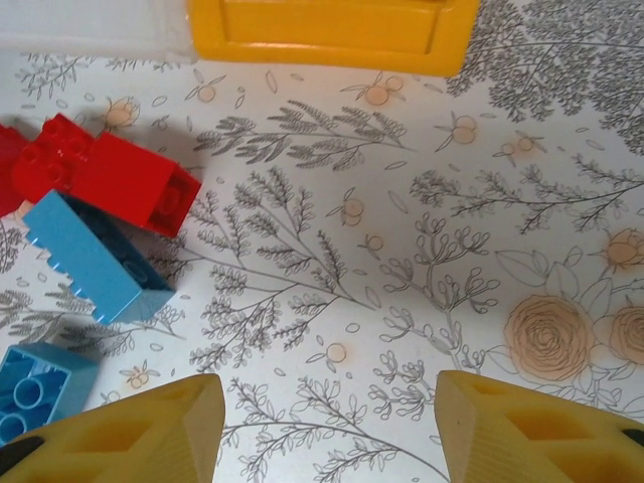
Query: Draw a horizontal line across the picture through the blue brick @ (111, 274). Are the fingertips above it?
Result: No.
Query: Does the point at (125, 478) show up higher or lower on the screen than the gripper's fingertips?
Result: Lower.
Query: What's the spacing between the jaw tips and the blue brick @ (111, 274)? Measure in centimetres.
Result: 11.6 cm.
